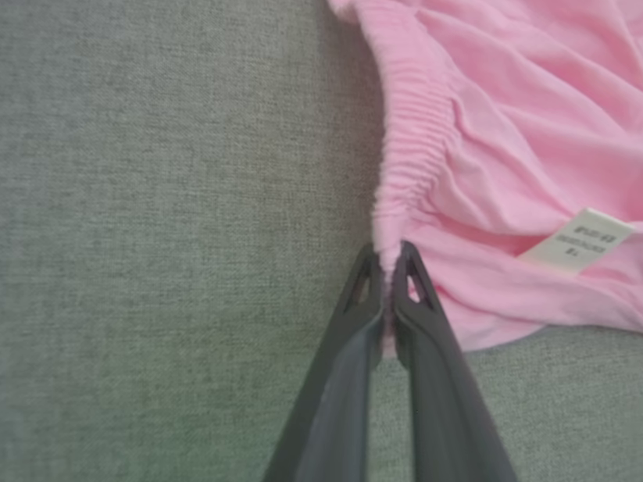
How far is the small white label seen at (579, 241) from point (137, 41)? In centimeters, please. Don't use digits. Sixteen centimetres.
how far away is the small white label seen at (579, 241) from the camera in this shot
In centimeters, please. Don't use digits. Eleven centimetres.
Give the depth of point (152, 187) relative to the camera. In centimeters, please. Don't use digits. Twelve centimetres.
Can you tell how far point (230, 298) is from the camera? In centimeters, please. Don't use digits. Twelve centimetres.
How far does the camera sit from point (612, 105)? In centimeters, please. Don't use digits. Fourteen centimetres.
Please tell me the depth of point (137, 41) as seen from the camera. In centimeters, please. Don't use digits. Thirteen centimetres.
For this image, determine the depth of point (31, 469). In centimeters, please. Don't use digits. Eleven centimetres.
Give the depth of point (398, 449) relative to the camera. In centimeters, please. Don't use digits. Twelve centimetres.
